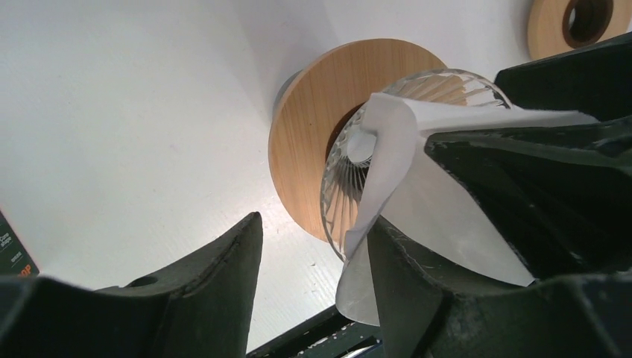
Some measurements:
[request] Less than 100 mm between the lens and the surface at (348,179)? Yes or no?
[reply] no
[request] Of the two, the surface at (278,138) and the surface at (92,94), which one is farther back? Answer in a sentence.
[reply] The surface at (92,94) is further.
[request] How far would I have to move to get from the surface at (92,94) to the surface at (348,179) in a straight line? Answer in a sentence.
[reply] I'd say 225 mm.
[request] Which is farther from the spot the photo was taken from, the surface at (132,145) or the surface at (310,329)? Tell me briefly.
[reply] Farther: the surface at (310,329)
